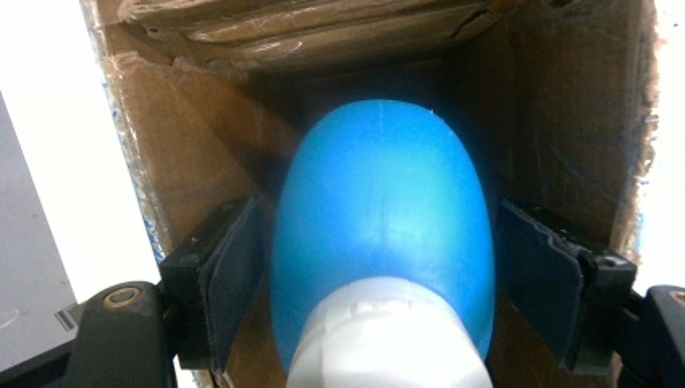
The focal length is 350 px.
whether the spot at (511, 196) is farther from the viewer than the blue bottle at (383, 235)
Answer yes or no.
yes
